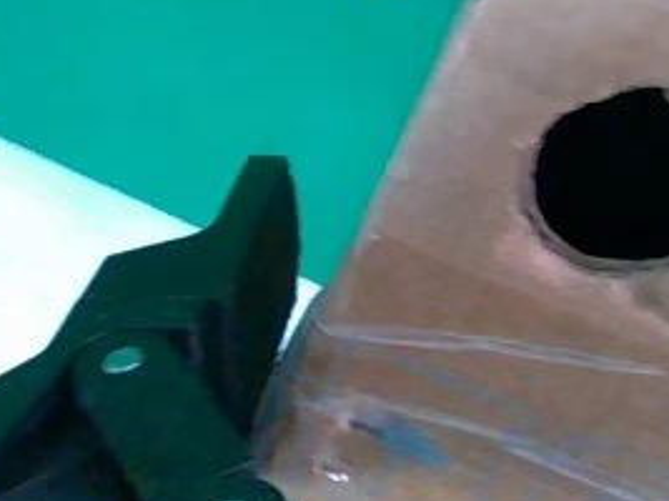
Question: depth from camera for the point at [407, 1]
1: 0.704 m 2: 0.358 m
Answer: 2

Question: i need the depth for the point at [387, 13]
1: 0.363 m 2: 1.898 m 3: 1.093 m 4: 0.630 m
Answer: 1

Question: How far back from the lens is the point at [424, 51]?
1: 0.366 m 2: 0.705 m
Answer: 1

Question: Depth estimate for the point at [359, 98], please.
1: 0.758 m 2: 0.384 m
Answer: 2

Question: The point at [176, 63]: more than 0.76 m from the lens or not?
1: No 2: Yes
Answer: 1

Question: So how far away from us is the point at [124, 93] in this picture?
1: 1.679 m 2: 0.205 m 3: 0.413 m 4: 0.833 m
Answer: 3

